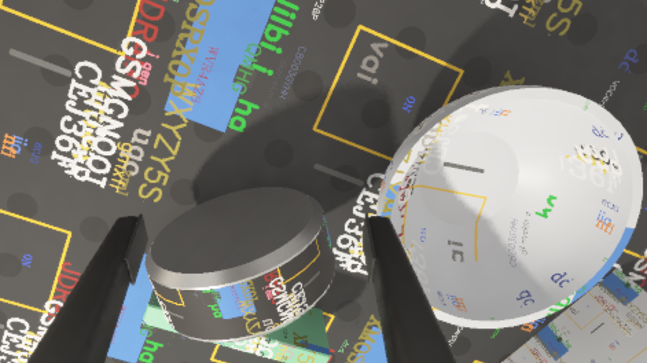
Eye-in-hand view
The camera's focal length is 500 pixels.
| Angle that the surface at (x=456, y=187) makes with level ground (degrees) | 0° |
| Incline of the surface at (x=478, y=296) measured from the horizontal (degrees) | 71° |
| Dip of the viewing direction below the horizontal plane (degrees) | 67° |
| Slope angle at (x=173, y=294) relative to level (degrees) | 37° |
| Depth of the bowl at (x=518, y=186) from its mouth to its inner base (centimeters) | 4.8 cm |
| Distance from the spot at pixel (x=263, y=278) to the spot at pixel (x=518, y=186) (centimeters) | 15.9 cm |
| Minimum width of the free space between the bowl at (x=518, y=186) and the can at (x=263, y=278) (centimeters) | 2.2 cm |
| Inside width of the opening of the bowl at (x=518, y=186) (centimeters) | 11.1 cm |
